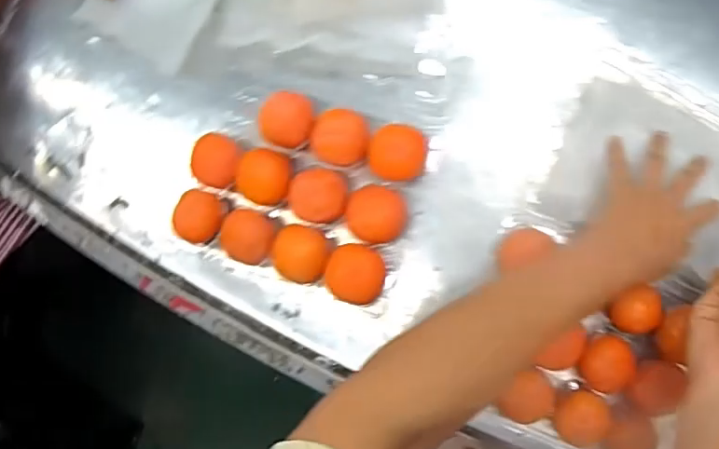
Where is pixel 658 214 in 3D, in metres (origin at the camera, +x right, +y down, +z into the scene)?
(0.230, -0.010, 0.404)

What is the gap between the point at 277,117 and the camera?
50.4 centimetres

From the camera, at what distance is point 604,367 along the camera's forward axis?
43.9 centimetres

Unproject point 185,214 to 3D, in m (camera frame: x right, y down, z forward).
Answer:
(-0.159, -0.011, 0.508)

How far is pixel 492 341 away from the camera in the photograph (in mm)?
314

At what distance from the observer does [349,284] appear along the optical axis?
477mm

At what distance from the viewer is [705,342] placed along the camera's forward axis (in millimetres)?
357

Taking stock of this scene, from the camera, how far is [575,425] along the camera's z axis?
0.448m

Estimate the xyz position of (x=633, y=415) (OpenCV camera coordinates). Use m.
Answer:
(0.240, 0.172, 0.451)

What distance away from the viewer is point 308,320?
0.511m

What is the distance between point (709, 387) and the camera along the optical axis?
1.106 ft

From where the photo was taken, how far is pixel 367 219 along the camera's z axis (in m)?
0.487
